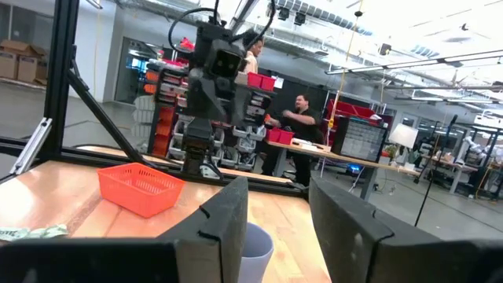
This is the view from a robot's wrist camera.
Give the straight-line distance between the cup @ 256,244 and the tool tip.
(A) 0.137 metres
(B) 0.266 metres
(B) 0.266 metres
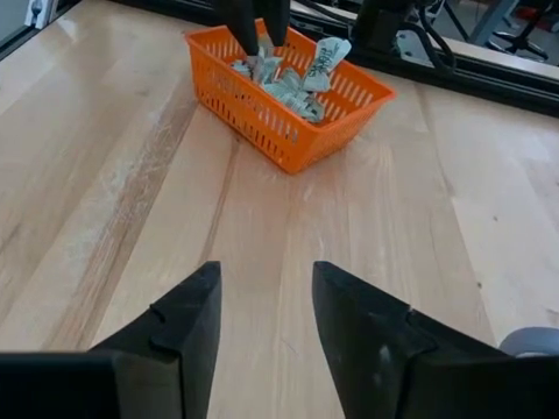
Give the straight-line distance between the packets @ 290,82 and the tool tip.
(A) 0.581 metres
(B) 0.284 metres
(B) 0.284 metres
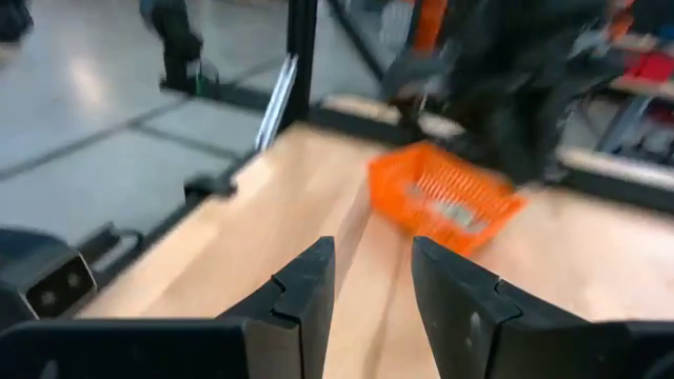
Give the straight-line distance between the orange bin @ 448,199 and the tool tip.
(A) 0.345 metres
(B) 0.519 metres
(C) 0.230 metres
(A) 0.345 metres
